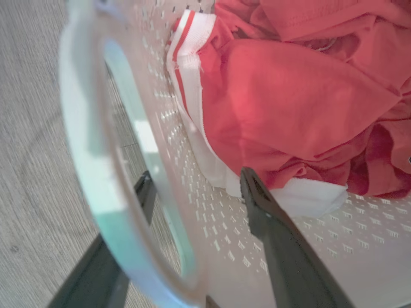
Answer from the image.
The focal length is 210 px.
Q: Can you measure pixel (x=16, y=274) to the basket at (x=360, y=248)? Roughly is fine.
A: A string stretched from pixel (x=16, y=274) to the basket at (x=360, y=248) would measure 36 cm.
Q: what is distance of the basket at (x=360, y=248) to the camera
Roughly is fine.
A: The basket at (x=360, y=248) is at a depth of 14 cm.
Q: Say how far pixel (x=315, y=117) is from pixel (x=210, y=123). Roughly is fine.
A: The real-world distance between pixel (x=315, y=117) and pixel (x=210, y=123) is approximately 7 cm.
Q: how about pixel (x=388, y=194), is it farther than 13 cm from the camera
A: Yes
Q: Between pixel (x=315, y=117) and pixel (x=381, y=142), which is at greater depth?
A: Between pixel (x=381, y=142) and pixel (x=315, y=117), the one that lies farther from the camera is pixel (x=381, y=142).
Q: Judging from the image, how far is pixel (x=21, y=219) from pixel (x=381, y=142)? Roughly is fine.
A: The distance from pixel (x=21, y=219) to pixel (x=381, y=142) is 36 cm.
